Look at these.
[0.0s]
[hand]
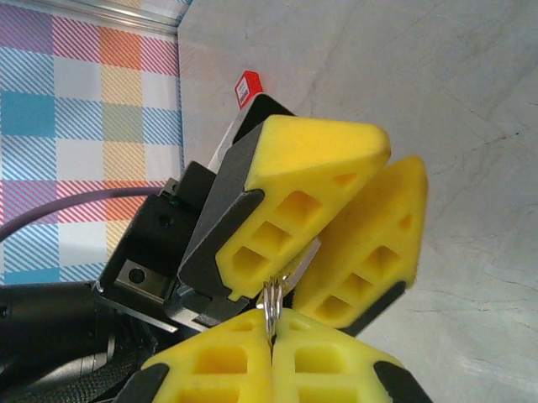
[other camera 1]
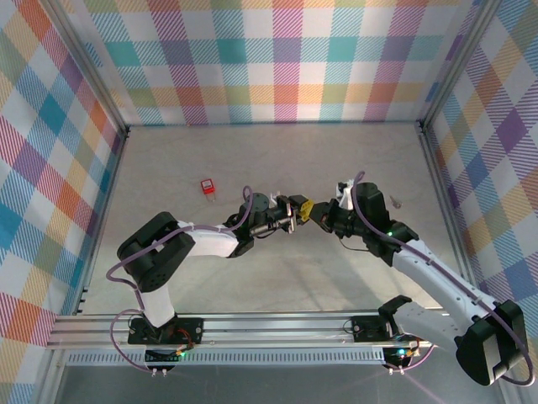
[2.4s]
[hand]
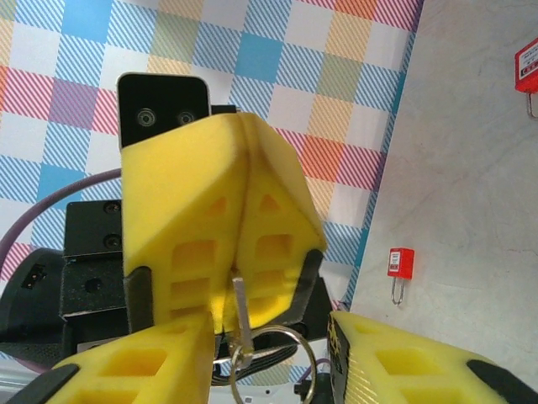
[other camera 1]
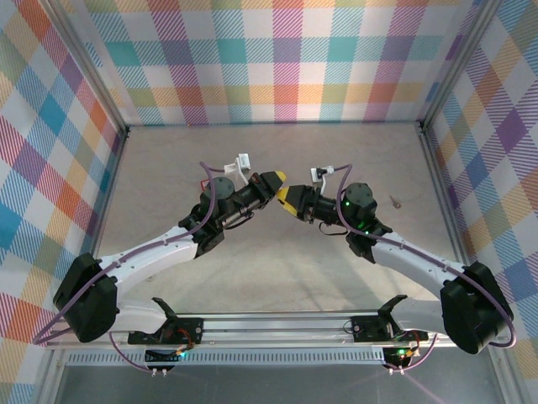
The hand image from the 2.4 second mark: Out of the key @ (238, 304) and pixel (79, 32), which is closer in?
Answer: Going with the key @ (238, 304).
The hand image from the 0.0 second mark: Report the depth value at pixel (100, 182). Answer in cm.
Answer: Depth: 70.7cm.
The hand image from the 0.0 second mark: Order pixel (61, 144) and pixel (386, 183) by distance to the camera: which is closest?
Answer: The nearer one is pixel (386, 183).
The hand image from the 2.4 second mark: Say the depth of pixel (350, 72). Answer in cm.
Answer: Close to 70.3cm.
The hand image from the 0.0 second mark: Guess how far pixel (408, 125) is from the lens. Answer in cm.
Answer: 26.5cm from the camera.
